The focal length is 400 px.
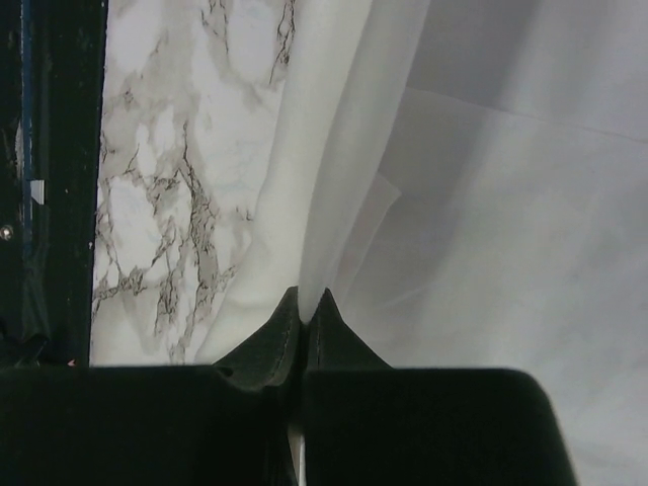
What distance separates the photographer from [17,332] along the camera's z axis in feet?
0.959

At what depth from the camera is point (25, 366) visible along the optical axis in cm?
29.2

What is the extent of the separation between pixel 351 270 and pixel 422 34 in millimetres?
99

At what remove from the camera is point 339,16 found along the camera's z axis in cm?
15.7

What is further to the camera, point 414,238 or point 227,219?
point 227,219

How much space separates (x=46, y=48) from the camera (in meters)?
0.231

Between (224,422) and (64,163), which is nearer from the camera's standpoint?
(224,422)

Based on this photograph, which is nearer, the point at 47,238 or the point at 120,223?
the point at 120,223

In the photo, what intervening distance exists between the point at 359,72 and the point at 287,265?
9.2 cm

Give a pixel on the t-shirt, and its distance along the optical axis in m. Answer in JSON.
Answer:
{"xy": [507, 222], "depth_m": 0.148}

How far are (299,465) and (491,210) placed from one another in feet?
0.367

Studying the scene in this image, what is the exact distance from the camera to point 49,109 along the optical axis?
0.240 metres

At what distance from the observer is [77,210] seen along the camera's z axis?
0.814ft

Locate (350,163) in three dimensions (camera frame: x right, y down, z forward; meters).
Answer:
(0.010, -0.034, 0.165)

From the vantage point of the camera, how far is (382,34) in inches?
5.94

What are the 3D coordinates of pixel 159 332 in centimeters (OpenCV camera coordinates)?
(-10.0, 5.2, 23.7)

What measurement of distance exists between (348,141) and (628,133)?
96mm

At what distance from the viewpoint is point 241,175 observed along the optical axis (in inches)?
7.63
